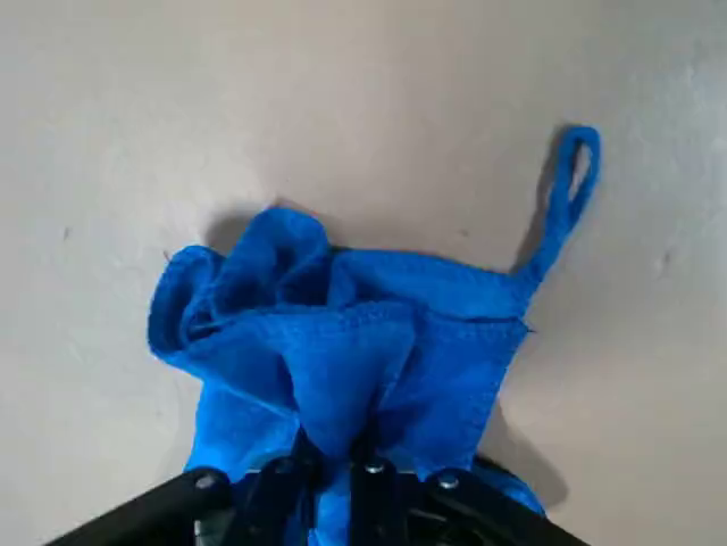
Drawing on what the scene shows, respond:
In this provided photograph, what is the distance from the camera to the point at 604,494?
165 mm

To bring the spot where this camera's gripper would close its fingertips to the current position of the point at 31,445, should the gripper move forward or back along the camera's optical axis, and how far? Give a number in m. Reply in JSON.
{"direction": "forward", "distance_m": 0.023}

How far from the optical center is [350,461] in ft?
0.39

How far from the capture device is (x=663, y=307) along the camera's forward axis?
0.14m

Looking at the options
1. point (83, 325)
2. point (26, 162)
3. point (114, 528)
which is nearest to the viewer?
point (114, 528)

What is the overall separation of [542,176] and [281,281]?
0.08 metres

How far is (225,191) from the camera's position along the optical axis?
13.4cm

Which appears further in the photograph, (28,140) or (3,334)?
(3,334)

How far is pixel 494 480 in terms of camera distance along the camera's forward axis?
0.16 metres

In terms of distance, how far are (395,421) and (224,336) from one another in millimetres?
63

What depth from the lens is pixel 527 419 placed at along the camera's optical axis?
0.16 meters

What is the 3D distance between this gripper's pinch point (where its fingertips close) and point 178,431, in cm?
6.6

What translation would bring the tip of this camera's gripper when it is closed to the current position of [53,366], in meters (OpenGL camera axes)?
(-0.108, 0.020, -0.008)

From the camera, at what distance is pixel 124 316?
6.05 inches

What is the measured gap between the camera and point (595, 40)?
0.11m

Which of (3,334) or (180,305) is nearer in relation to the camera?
(180,305)

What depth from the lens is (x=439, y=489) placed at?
0.10 metres

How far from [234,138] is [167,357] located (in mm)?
67

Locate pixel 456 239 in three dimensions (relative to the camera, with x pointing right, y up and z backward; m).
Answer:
(0.028, 0.011, -0.133)

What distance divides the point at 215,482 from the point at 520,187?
11.2cm

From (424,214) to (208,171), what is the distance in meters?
0.07

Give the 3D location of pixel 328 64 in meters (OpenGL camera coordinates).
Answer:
(-0.010, 0.057, -0.119)

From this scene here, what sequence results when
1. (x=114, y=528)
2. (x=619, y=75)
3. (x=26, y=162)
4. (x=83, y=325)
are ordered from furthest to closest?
(x=83, y=325) > (x=26, y=162) > (x=619, y=75) > (x=114, y=528)

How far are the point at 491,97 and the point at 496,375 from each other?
0.09 m

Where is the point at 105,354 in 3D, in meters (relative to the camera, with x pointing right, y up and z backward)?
(-0.095, -0.029, -0.160)

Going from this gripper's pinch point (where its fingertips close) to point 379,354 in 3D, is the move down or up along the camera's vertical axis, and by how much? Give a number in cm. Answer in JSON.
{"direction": "up", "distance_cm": 3.1}

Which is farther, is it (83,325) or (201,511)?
(83,325)
